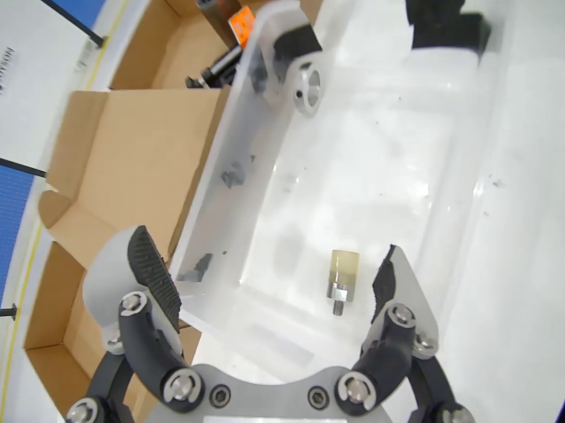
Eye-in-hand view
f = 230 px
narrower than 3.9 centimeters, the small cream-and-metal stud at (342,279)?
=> yes
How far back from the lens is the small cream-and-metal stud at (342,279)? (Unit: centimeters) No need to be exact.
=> around 21 centimeters
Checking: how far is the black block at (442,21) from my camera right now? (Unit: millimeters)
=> around 161 millimeters
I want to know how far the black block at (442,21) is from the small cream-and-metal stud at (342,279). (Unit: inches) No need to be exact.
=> around 9 inches
